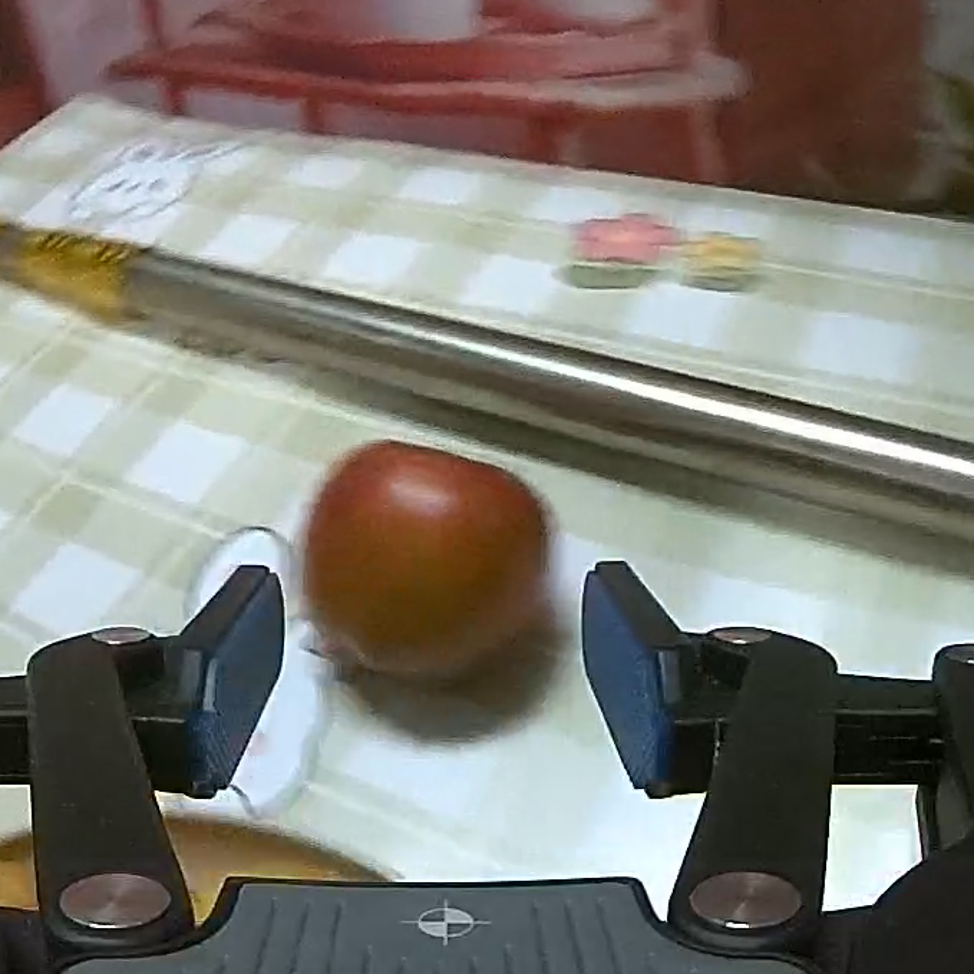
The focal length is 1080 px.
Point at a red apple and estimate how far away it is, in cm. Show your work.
Pixel: (429, 554)
Edge pixels: (295, 559), (549, 564)
Size in the image = √((549 - 295)² + (564 - 559)²) = 254 px
True size ≈ 6.4 cm
Distance from the camera = focal length × true size / size in the image = 1080 × 6.4 / 254 = 27.2 cm
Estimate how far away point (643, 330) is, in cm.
37.5
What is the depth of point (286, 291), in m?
0.385
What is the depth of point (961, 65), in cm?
53.6
